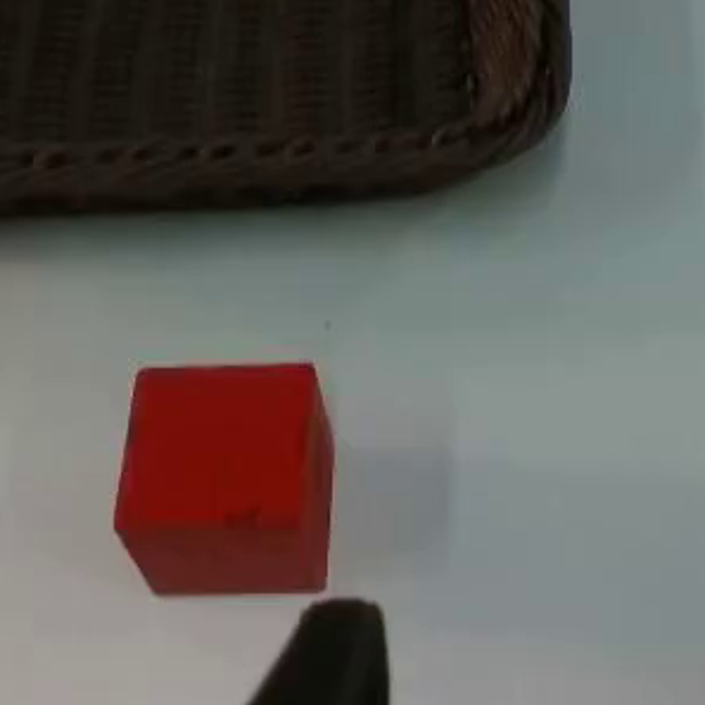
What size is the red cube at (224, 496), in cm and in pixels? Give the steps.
Physical size ≈ 6.2 cm
Edges: (222, 370), (226, 593)
Size in the image = √((226 − 222)² + (593 − 370)²) = 223 px
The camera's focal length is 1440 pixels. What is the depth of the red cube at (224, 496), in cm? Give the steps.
Distance from the camera = focal length × physical size / size in the image = 1440 × 6.2 / 223 = 40.0 cm
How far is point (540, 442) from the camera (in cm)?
42.7
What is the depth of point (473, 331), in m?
0.451
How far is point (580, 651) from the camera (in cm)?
39.1
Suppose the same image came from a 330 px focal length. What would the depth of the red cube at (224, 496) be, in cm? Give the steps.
Distance from the camera = focal length × physical size / size in the image = 330 × 6.2 / 223 = 9.2 cm
